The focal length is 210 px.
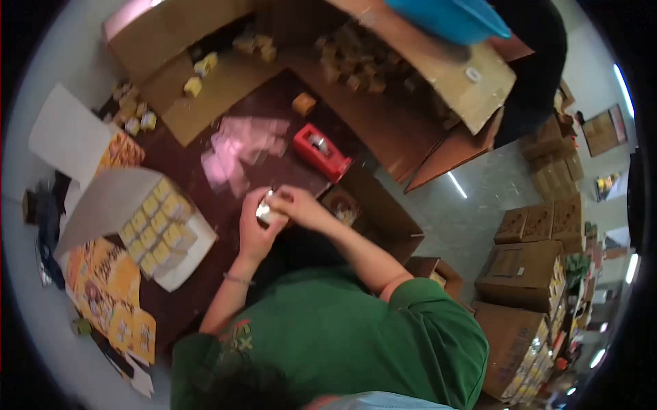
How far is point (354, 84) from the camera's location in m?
0.58

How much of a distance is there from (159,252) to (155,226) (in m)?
0.06

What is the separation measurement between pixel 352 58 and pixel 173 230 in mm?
724

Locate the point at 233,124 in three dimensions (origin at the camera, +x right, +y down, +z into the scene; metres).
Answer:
(-0.252, -0.214, 0.526)

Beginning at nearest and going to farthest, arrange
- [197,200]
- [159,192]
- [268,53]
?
[159,192]
[197,200]
[268,53]

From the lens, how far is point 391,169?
22.53 inches

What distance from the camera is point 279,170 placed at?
20.91 inches

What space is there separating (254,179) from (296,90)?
29.9 centimetres

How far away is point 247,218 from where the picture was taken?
36.5cm

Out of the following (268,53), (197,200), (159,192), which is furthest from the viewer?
(268,53)

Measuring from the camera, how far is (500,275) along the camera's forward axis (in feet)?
3.16

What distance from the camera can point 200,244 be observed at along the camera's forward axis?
17.22 inches

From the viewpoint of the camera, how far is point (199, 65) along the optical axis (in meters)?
0.48

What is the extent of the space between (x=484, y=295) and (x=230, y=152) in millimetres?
1601

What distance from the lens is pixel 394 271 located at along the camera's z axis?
1.367 ft

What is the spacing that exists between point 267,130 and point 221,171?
16.4cm

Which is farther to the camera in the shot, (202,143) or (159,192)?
(202,143)

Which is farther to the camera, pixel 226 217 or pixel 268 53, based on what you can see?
pixel 268 53

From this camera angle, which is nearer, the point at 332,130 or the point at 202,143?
the point at 202,143

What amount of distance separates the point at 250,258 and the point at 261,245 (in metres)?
0.04

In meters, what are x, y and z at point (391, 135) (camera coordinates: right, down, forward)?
(0.200, -0.192, 0.577)

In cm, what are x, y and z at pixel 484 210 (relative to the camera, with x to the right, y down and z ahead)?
(144.6, 9.0, 148.4)

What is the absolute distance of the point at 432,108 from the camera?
619mm
